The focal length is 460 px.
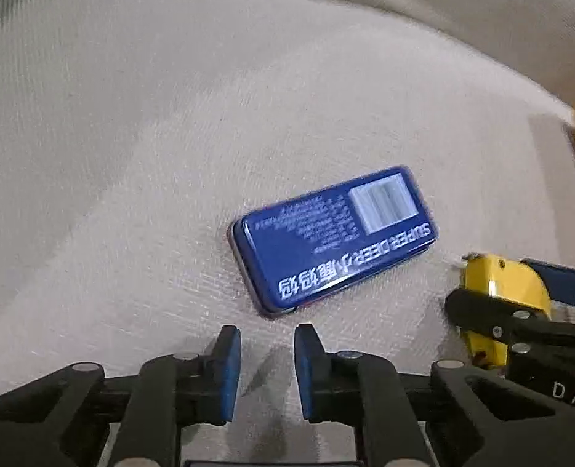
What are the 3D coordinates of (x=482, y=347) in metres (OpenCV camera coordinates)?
(0.096, 0.056, 0.203)

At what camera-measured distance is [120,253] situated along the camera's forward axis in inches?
7.03

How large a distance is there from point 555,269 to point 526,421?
18.8 centimetres

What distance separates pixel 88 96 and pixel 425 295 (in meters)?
0.19

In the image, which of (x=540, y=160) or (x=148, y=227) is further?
(x=540, y=160)

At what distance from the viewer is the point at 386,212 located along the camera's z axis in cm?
20.5

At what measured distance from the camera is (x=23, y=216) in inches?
6.66

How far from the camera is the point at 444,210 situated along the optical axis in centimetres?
24.2

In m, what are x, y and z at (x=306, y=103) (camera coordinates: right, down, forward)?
(0.010, -0.069, 0.235)

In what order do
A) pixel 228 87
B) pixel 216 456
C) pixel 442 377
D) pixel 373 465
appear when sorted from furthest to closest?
pixel 228 87
pixel 216 456
pixel 442 377
pixel 373 465

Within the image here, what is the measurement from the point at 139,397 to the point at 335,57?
0.23 metres

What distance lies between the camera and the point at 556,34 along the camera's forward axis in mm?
266

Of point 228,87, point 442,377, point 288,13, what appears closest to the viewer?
point 442,377

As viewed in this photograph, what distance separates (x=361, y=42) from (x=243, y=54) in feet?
0.28

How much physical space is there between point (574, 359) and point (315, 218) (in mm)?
124

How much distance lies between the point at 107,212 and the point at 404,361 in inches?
5.95

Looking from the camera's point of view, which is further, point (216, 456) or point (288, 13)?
point (288, 13)

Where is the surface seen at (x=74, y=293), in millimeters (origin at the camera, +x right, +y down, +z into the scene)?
(-85, 25, 167)

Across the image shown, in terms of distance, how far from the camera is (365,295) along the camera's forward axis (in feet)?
0.69

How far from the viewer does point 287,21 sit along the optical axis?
256 mm

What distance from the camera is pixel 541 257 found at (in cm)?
25.8

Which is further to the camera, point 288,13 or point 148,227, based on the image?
point 288,13

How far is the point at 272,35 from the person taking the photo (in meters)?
0.25
